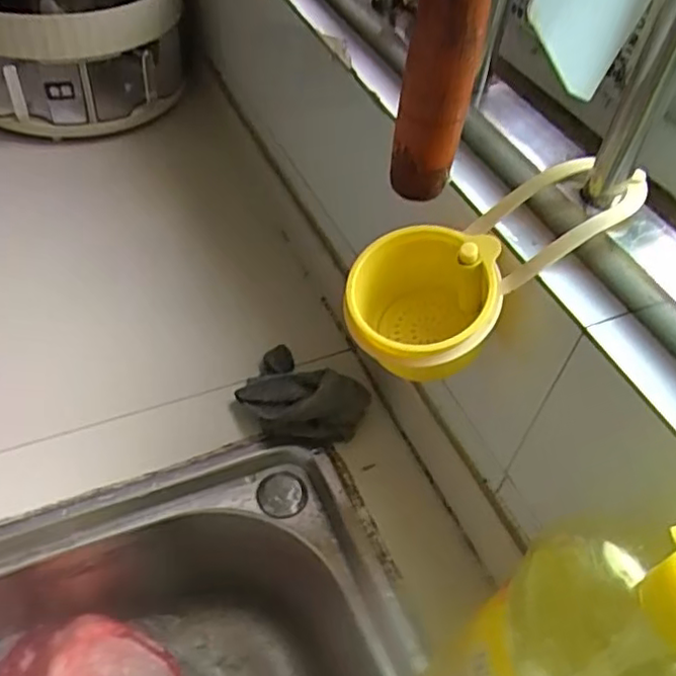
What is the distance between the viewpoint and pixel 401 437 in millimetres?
547

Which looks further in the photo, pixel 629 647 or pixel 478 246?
pixel 478 246

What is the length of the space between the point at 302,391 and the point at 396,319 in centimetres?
12.7

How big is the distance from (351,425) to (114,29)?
508 mm

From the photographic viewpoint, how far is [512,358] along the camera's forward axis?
0.453 metres

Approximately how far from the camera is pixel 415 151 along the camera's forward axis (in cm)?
28.8

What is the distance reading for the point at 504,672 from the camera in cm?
31.6

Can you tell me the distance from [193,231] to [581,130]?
1.671ft

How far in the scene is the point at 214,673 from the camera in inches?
22.08

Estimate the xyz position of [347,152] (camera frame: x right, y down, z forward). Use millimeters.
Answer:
(15, -291, 1056)

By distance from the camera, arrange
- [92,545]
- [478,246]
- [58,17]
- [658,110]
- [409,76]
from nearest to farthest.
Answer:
[409,76], [658,110], [478,246], [92,545], [58,17]

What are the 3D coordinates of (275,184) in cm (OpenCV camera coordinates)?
(-6.3, -15.6, 68.5)

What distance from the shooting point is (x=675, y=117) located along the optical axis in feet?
1.325

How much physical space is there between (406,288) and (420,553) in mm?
212

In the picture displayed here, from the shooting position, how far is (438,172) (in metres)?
0.290

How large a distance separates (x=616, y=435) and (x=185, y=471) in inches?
12.02

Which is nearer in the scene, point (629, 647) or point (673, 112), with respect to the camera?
point (629, 647)

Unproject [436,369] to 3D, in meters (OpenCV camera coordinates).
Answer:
(0.055, 0.018, 0.378)

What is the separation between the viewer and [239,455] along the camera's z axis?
52.4cm

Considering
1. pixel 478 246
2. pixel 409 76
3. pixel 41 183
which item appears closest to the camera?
pixel 409 76

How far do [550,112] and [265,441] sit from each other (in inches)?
12.52

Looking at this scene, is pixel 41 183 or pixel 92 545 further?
pixel 41 183

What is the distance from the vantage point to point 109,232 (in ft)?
2.908
